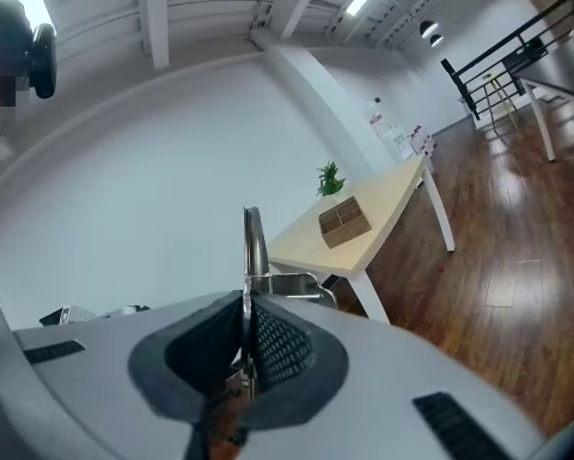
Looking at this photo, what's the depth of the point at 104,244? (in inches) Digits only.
35.6

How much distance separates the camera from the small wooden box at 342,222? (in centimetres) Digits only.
75.2

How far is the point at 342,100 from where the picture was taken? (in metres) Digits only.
1.712

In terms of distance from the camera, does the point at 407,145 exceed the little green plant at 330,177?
Yes.

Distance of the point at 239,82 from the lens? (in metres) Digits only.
1.436

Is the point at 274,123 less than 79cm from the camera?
No.

